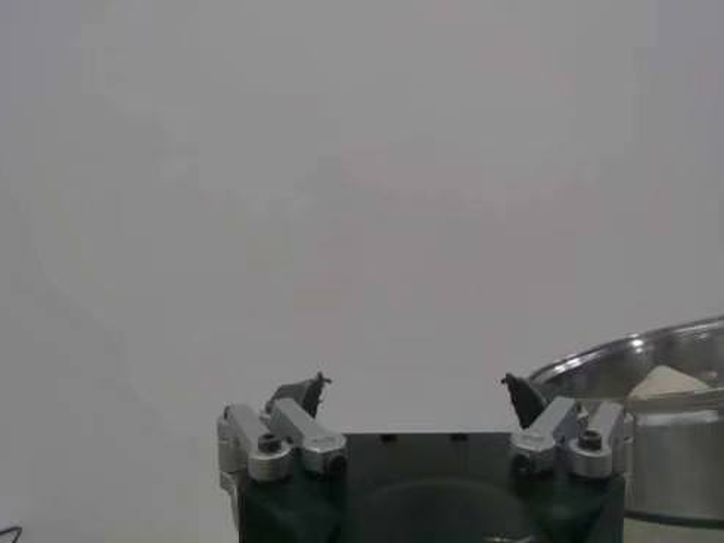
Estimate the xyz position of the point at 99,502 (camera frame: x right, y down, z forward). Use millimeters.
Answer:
(-331, 291, 627)

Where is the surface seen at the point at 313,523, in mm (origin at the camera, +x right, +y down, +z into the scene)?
(-12, 64, 124)

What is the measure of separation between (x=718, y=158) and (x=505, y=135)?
1.035 feet

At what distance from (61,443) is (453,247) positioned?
558 mm

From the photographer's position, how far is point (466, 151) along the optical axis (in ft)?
2.10

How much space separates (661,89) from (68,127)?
79.2 cm

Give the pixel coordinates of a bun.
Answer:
(670, 381)

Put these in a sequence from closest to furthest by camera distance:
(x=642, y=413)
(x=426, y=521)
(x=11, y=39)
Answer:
1. (x=426, y=521)
2. (x=642, y=413)
3. (x=11, y=39)

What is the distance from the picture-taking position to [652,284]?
0.65 metres

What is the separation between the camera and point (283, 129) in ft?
2.08

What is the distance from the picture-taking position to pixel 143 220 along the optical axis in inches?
24.83

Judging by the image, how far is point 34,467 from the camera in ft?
2.05

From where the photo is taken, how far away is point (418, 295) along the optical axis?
63.9 cm

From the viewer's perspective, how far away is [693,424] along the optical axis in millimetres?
245

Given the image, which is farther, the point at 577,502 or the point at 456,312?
the point at 456,312

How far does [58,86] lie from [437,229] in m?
0.51

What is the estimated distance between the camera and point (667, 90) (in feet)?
2.14

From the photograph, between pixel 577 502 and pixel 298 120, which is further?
pixel 298 120
